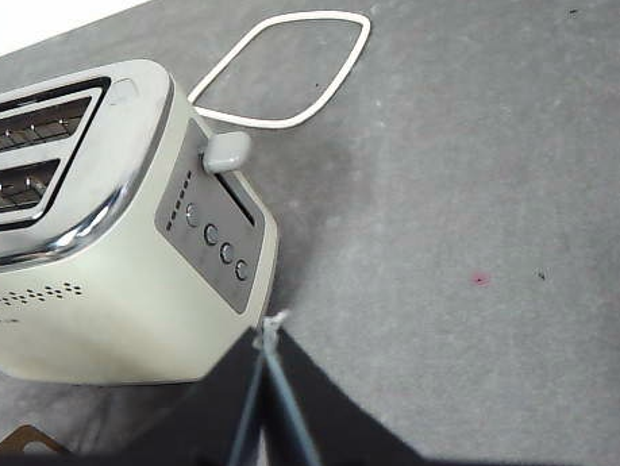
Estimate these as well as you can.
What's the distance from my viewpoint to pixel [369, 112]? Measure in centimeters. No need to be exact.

53 centimeters

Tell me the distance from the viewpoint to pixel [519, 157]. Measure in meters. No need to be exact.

0.45 meters

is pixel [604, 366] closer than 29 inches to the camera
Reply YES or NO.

YES

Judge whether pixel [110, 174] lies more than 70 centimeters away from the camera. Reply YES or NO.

NO

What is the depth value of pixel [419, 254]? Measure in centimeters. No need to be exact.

43 centimeters

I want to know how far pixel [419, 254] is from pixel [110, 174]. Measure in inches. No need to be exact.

9 inches

